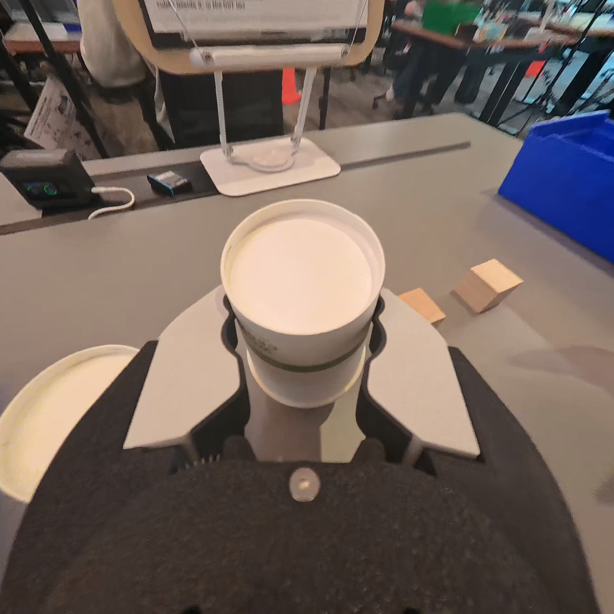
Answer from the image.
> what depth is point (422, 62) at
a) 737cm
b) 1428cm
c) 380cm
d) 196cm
d
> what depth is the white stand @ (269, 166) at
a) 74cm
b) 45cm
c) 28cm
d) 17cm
b
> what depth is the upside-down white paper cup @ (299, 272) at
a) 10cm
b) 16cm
a
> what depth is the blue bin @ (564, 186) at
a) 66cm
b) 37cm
b
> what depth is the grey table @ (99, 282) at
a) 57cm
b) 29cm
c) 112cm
b
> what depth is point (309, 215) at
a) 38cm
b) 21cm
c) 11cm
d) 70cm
c
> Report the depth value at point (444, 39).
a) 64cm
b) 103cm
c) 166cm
c
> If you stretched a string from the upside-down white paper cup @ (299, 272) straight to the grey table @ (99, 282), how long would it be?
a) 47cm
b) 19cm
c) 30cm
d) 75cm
c
